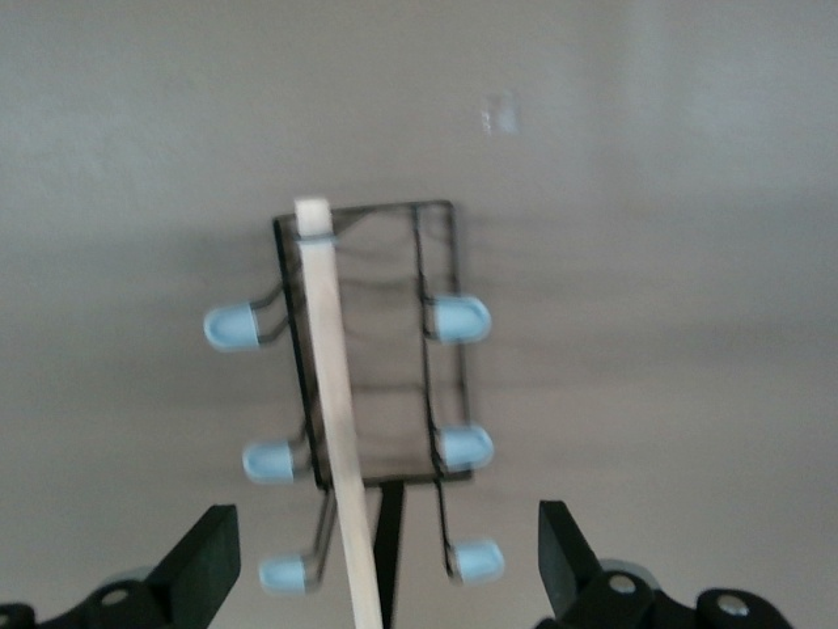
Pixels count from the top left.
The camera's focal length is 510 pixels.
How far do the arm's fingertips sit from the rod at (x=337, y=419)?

approx. 6.3 centimeters

